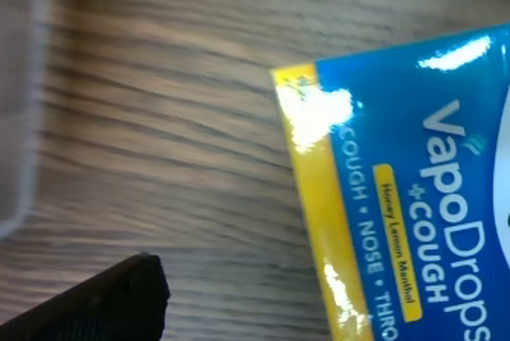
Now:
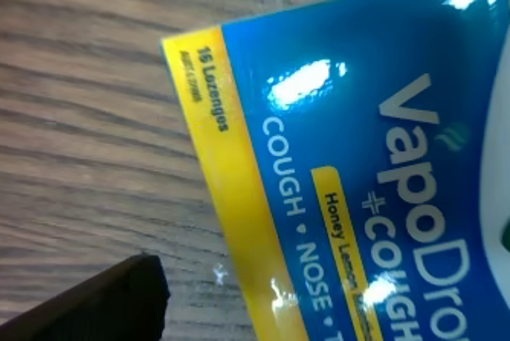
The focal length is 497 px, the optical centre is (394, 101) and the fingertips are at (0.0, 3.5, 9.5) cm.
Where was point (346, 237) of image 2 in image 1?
[396, 217]
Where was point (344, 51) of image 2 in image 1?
[399, 83]
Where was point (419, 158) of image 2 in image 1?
[450, 159]
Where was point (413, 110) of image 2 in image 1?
[446, 125]
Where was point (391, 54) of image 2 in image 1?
[432, 86]
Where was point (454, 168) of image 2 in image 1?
[475, 168]
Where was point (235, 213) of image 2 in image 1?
[316, 196]
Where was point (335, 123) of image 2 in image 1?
[391, 132]
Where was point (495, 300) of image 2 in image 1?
[503, 269]
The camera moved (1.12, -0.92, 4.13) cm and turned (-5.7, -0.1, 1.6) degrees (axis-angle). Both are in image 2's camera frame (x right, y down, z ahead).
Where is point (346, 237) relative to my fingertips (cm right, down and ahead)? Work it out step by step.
In image 1: (396, 217)
Lens distortion: small
Without the rotation = (396, 217) rotated by (5.7, 0.1, -1.6) degrees = (399, 166)
Shift in y = 166 - 237 = -71 px
Pixels from centre = 166 - 101 = 65 px
Depth = (focal length * move down - pixels from centre * move ahead) / shift = (497 * (-0.92) - 65 * 4.13) / (-71) = (-457.24 - 268.45) / (-71) = -725.69 / (-71) = 10.2 cm
Right of the camera = (x - centre x) * depth / focal length = (346 - 394) * 10.2 / 497 = -1.0 cm
Down from the camera = (y - centre y) * depth / focal length = (237 - 101) * 10.2 / 497 = 2.8 cm
Offset = (right, down, depth) - fingertips = (-1.0, 2.8, 10.2) - (0.0, 3.5, 9.5) = (-1.0, -0.7, 0.7) cm
Between the fingers? maybe
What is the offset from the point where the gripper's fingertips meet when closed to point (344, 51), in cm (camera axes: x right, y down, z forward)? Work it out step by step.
In image 1: (399, 83)
Lens distortion: small
Without the rotation = (399, 83) rotated by (5.7, 0.1, -1.6) degrees = (399, 33)
Shift in x = 399 - 344 = 55 px
Pixels from centre = 399 - 394 = 5 px
Depth = (focal length * move right - pixels from centre * move ahead) / shift = (497 * 1.12 - 5 * 4.13) / 55 = (556.64 - 20.65) / 55 = 535.99 / 55 = 9.7 cm
Right of the camera = (x - centre x) * depth / focal length = (344 - 394) * 9.7 / 497 = -1.0 cm
Down from the camera = (y - centre y) * depth / focal length = (51 - 101) * 9.7 / 497 = -1.0 cm
Offset = (right, down, depth) - fingertips = (-1.0, -1.0, 9.7) - (0.0, 3.5, 9.5) = (-1.0, -4.5, 0.2) cm
Between the fingers? no
